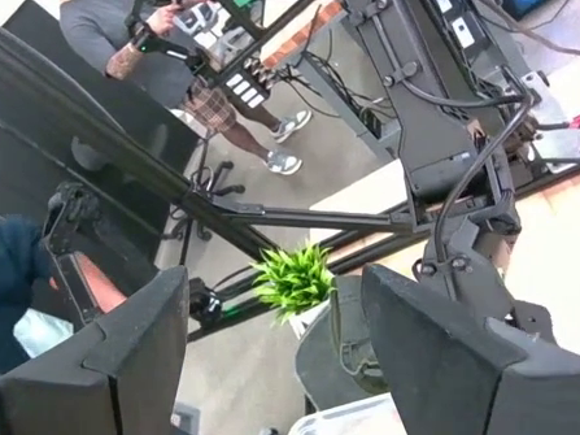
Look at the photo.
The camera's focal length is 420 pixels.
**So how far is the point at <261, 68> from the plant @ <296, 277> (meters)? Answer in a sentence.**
I'd say 1.29 meters.

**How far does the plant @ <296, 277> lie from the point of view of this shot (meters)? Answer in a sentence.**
I'd say 0.61 meters.

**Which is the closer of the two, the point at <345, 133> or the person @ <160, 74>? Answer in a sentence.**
The person @ <160, 74> is closer.

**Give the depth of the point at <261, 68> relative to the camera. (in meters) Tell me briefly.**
1.69 meters from the camera.

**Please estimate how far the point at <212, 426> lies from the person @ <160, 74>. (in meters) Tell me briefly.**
roughly 1.66 meters

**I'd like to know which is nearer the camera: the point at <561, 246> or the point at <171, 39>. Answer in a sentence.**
That's the point at <561, 246>.

